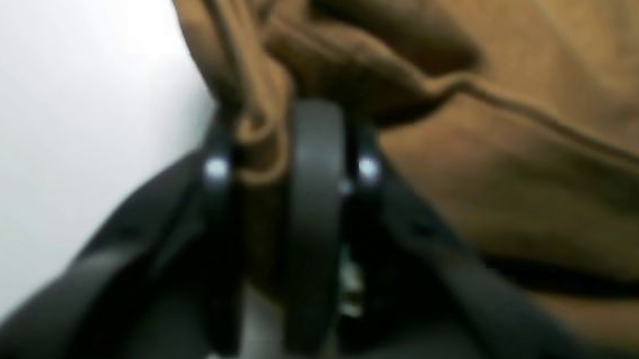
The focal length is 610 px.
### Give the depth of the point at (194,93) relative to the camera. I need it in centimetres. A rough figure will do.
I'd estimate 17 centimetres.

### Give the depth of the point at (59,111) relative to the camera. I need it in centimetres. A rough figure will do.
I'd estimate 17 centimetres.

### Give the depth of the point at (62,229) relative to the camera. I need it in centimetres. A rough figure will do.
I'd estimate 16 centimetres.

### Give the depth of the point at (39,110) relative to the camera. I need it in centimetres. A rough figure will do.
I'd estimate 17 centimetres.

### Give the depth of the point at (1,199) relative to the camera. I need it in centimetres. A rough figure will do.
I'd estimate 16 centimetres.

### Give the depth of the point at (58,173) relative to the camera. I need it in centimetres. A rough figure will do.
I'd estimate 17 centimetres.

